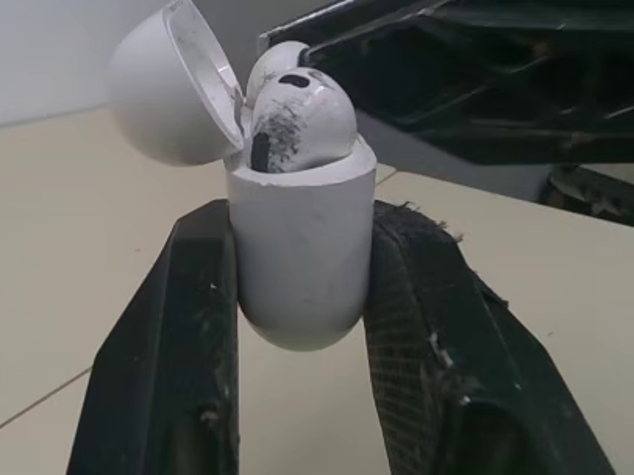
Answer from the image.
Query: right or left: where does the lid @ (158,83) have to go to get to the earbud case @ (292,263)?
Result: right
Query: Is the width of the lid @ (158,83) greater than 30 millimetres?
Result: No
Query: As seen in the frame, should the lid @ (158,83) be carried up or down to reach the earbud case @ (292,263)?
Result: down
